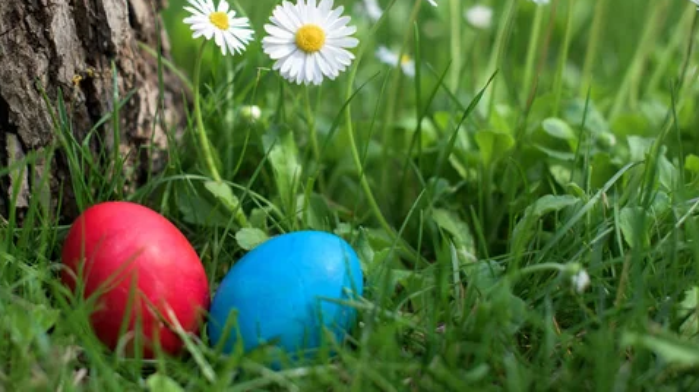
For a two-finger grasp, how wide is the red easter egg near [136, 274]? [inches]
~1.6 in

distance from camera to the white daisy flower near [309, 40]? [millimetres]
~465 mm

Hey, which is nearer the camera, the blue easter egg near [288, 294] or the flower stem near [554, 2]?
the blue easter egg

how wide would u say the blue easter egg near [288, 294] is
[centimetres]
~3.9 cm

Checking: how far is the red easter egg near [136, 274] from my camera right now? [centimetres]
~43.3 cm

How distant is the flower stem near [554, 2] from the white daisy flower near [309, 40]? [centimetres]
~13.2 cm

